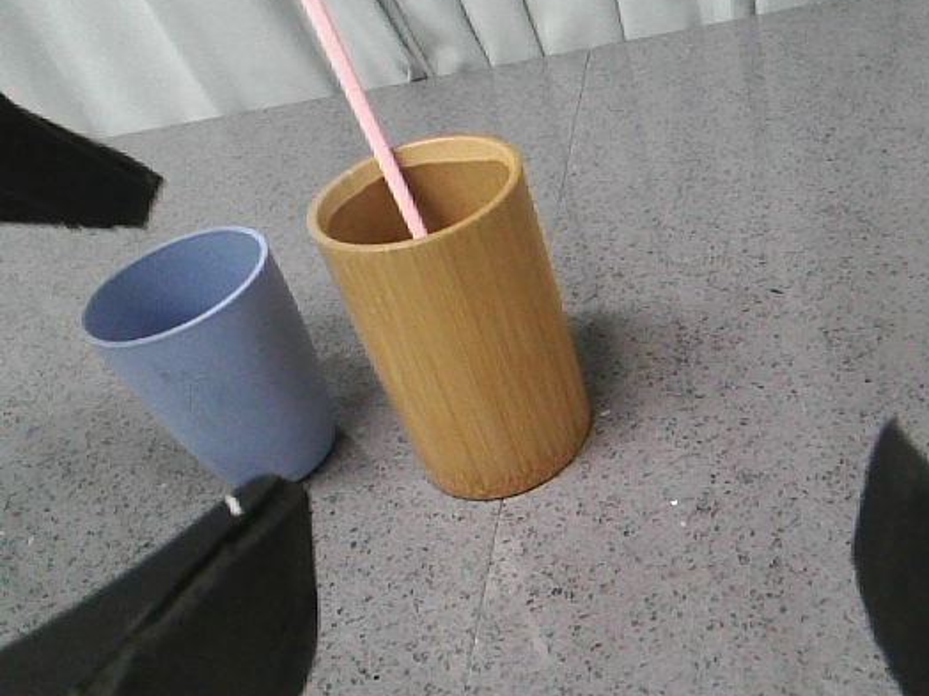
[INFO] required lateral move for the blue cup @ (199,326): Left
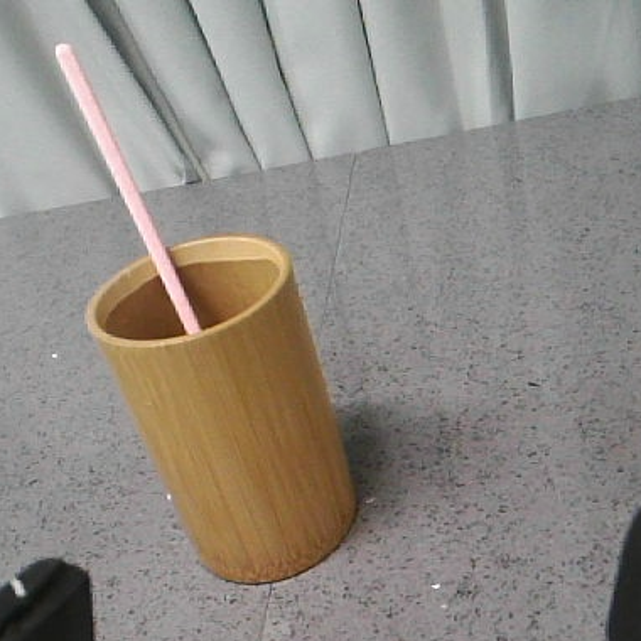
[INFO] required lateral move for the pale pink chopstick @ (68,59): Left
